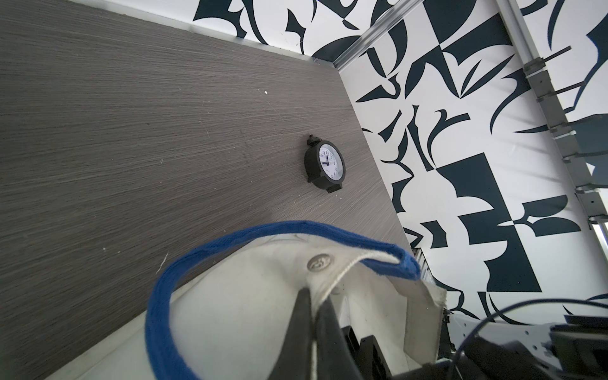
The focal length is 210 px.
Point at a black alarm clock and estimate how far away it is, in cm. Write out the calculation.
Pixel: (324, 161)
Edge pixels: (321, 188), (328, 141)
Size in the image = √((328 − 321)² + (188 − 141)²) = 48 px
Physical size ≈ 10.8 cm
Depth = focal length × physical size ÷ size in the image = 210 × 10.8 ÷ 48 = 47.2 cm
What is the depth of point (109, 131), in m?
0.258
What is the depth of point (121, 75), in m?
0.284
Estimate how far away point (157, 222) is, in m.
0.265
